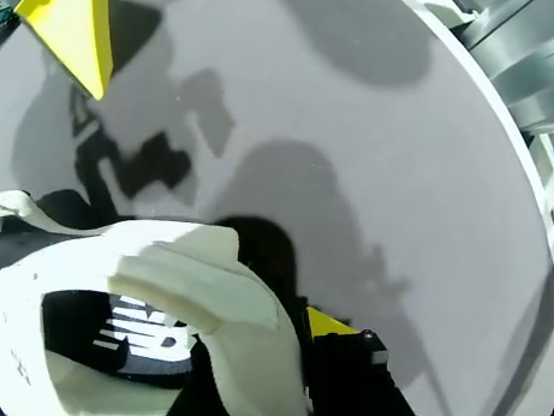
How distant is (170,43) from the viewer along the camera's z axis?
17.2 cm

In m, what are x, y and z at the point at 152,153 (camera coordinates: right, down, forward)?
(-0.091, -0.040, 0.167)

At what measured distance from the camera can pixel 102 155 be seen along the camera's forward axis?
165mm

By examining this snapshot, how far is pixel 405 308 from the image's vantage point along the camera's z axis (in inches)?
6.56

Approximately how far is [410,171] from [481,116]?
121mm

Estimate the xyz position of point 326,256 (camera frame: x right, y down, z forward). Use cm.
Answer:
(3.3, 3.3, 16.7)

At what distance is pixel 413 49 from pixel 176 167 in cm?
23.3

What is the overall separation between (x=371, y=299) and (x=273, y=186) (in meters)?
0.107

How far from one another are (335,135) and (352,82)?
1.96 inches

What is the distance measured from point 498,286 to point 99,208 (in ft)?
1.194

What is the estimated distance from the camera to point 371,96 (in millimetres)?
175

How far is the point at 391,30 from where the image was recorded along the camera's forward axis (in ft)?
0.597

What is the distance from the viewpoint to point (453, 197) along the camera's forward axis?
174mm

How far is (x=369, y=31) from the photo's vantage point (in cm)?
18.0

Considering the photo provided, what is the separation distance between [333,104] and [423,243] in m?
0.126

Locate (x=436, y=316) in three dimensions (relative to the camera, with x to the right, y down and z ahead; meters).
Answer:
(0.132, 0.091, 0.167)

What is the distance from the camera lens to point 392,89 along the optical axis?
0.177 meters

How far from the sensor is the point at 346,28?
0.179 meters
